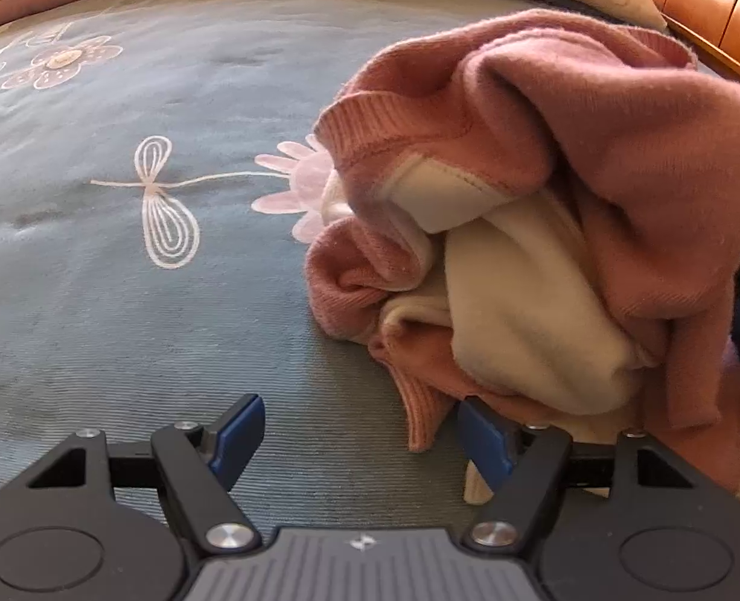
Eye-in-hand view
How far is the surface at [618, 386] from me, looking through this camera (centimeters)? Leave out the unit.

12.7

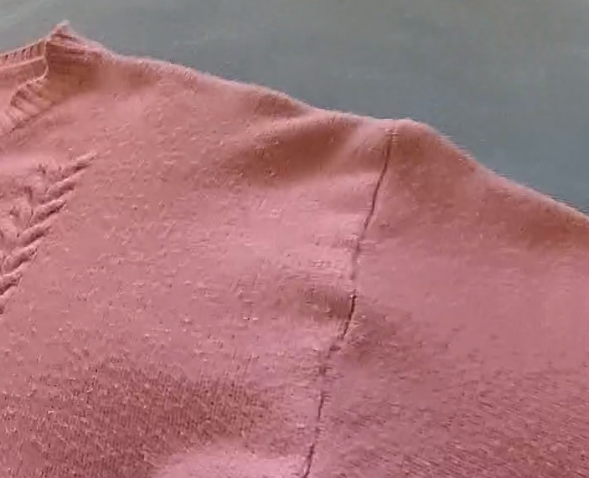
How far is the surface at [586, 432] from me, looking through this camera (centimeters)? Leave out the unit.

14.1

